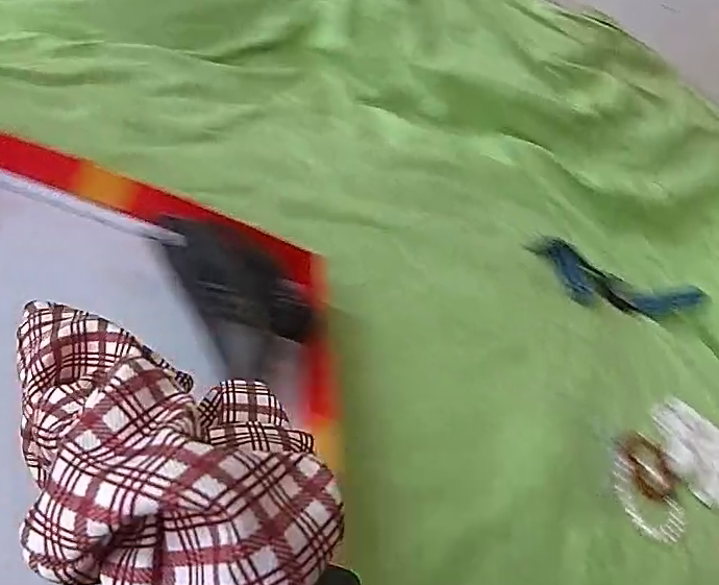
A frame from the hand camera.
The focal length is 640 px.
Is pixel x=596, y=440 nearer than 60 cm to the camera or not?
yes
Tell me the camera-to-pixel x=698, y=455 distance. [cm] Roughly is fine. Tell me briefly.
Depth: 42 cm.
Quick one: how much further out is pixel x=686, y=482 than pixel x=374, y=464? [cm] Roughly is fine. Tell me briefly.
About 14 cm.
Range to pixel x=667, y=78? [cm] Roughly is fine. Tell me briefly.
Depth: 67 cm.
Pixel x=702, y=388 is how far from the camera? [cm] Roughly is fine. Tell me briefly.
The depth is 54 cm.
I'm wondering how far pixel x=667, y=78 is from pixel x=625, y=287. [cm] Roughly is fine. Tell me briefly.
~28 cm
